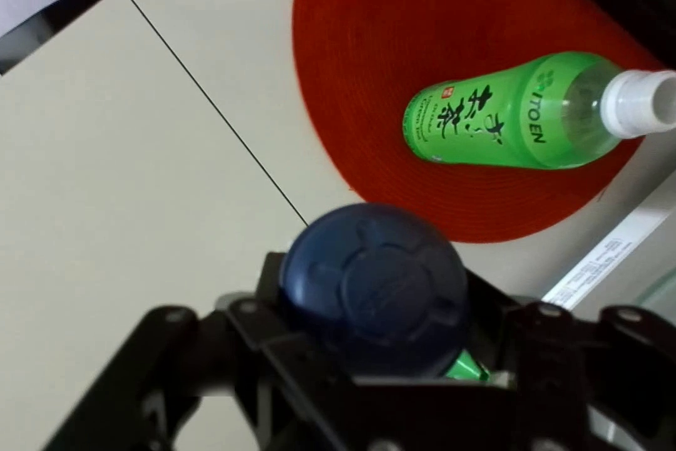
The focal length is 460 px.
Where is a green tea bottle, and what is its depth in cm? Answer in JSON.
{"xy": [501, 118], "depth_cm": 26.7}
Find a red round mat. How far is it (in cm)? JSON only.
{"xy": [350, 81], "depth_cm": 38.2}
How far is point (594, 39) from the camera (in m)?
0.407
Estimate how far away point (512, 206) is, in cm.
42.6
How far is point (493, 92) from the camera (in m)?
0.279
